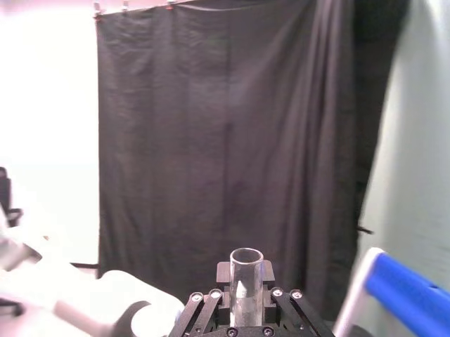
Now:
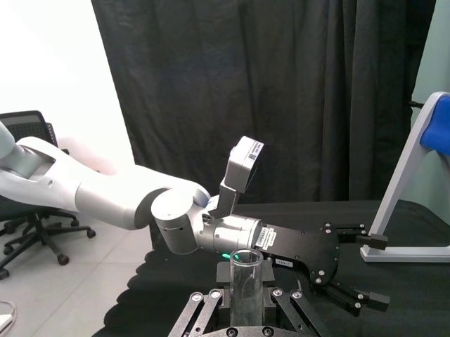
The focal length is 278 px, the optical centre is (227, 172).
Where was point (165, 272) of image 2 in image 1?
out of view
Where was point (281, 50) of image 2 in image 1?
[256, 164]
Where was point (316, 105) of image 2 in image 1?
[282, 216]
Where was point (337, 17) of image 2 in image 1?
[304, 151]
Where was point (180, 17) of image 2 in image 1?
[174, 120]
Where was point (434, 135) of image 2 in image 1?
[375, 284]
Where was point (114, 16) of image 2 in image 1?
[115, 107]
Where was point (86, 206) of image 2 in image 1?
[63, 311]
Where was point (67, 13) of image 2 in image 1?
[67, 87]
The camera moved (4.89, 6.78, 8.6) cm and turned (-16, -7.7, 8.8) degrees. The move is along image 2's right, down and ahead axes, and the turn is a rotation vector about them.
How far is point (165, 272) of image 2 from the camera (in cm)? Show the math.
Match in image 1: out of view, so can't triangulate
Depth ≈ 49.8 cm
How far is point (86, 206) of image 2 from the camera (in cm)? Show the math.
Match in image 1: (63, 311)
Lens distortion: small
Without the rotation = (63, 311) rotated by (16, 7.7, -8.8) degrees = (136, 236)
Disparity in x = 136 - 86 = 50 px
Pixels from centre = 136 - 227 = -91 px
Depth = (focal length * move right - pixels from centre * move ahead) / disparity = (278 * 4.89 - (-91) * 8.6) / 50 = (1359.42 - (-782.6)) / 50 = 2142.02 / 50 = 42.8 cm
